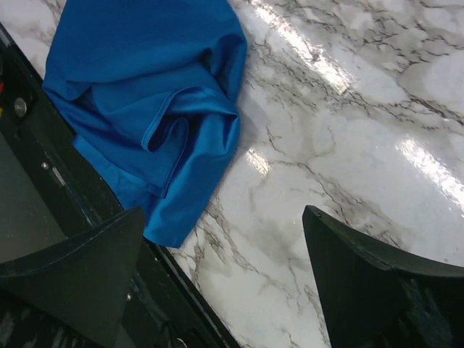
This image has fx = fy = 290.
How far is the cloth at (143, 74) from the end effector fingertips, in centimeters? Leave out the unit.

20.7

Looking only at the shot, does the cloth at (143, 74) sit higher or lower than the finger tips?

higher

